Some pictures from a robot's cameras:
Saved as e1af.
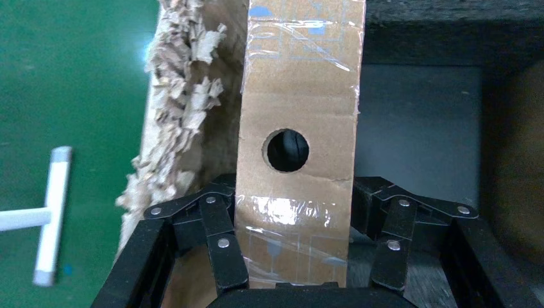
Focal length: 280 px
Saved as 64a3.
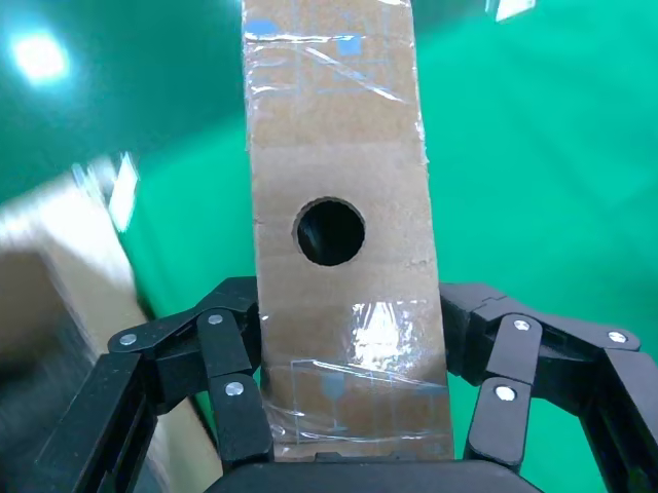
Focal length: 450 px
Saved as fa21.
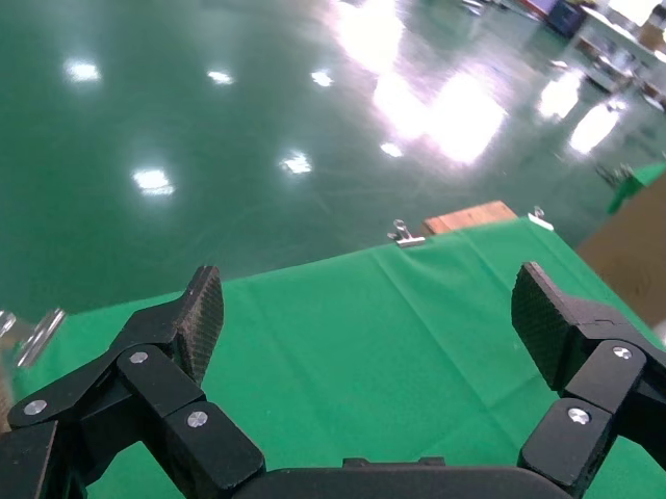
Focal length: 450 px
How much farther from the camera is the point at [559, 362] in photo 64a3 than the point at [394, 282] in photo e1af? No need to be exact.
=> 0.03 m
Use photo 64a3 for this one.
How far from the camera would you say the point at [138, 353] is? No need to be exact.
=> 0.11 m
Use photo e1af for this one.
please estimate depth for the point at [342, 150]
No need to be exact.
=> 0.12 m
